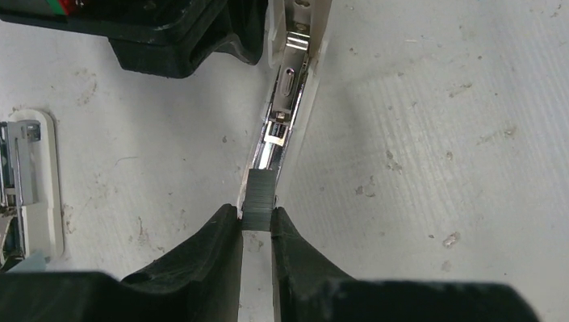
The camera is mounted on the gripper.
1. Which is the far one, the open white stapler at (290, 81) or the spot at (186, 38)?
1. the open white stapler at (290, 81)
2. the spot at (186, 38)
1. the open white stapler at (290, 81)
2. How far is the spot at (299, 155) from me, looking through this camera?
1. 43 cm
2. 22 cm
3. 6 cm
4. 11 cm
2. 22 cm
3. Find the depth of the spot at (351, 235).
1. 36 cm
2. 22 cm
2. 22 cm
4. What's the distance from my viewpoint to the spot at (537, 199)?
1. 41 cm
2. 11 cm
3. 21 cm
4. 6 cm
3. 21 cm
5. Could you estimate how far the spot at (64, 240) is from the camera?
1. 35 cm
2. 24 cm
3. 53 cm
2. 24 cm
6. Quick check: how far is the open white stapler at (290, 81) from the spot at (401, 221)?
1. 81 cm
2. 11 cm
3. 22 cm
4. 42 cm
2. 11 cm
